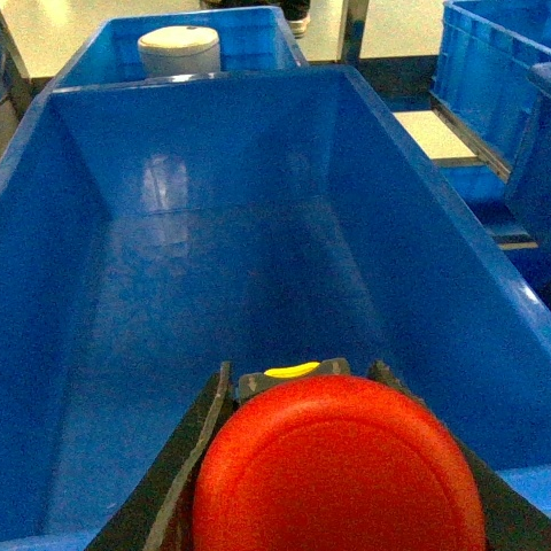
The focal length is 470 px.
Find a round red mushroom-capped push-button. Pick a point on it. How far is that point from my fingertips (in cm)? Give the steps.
Where the fingertips would meet: at (298, 389), depth ≈ 10.0 cm
Round red mushroom-capped push-button: at (339, 471), depth ≈ 6.1 cm
Forward = object depth - fingertip depth = 6.1 - 10.0 = -3.9 cm
Right of the fingertips ≈ 0.2 cm
Down from the fingertips ≈ 0.2 cm
Distance = √(forward² + right² + down²) = √((-3.9)² + 0.2² + 0.2²) = 3.9 cm
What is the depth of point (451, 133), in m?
0.91
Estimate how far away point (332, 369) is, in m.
0.09
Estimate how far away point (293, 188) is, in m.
0.62
